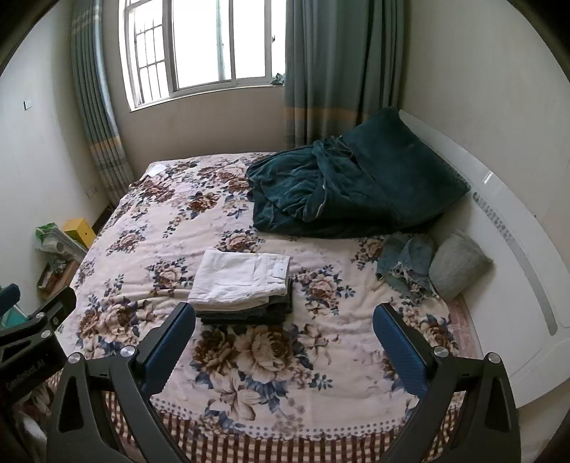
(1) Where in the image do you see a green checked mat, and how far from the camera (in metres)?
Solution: I can't see the green checked mat here.
(2) Find the grey cushion. Give the pixel, then the depth in metres.
Solution: (x=460, y=264), 0.632 m
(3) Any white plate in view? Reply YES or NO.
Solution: NO
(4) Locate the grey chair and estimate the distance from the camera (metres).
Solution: I don't see a grey chair.
(5) Length of the straight line joining the point at (x=252, y=220) and the point at (x=214, y=200)?
Solution: ~0.271 m
